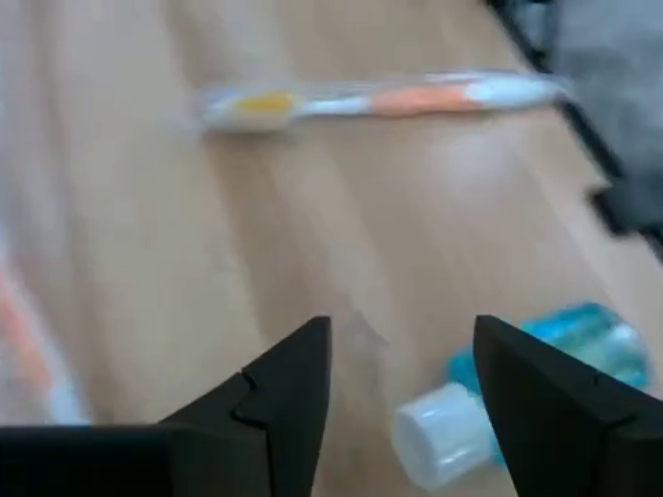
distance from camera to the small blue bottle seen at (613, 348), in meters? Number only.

0.146

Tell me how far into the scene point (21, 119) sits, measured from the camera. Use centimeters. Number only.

15.6

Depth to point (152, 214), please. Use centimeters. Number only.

15.0

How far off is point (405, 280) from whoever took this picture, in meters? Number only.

0.161

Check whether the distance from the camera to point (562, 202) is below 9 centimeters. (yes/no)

no

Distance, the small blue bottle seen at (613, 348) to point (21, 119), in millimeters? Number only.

215

